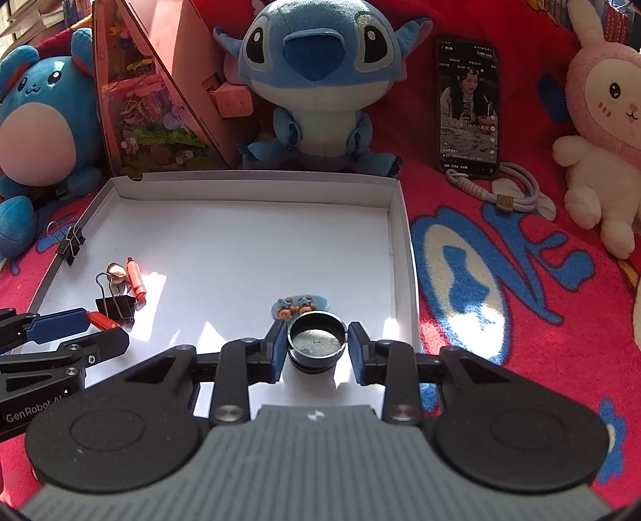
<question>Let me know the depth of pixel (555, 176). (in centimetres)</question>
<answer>27.5</answer>
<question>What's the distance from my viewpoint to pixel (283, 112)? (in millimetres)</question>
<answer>261</answer>
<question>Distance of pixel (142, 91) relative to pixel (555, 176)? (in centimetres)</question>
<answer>49.0</answer>
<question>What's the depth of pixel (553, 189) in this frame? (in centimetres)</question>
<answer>27.3</answer>
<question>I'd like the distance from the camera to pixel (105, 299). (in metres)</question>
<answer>0.188</answer>
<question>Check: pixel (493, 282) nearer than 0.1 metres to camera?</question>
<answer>No.</answer>
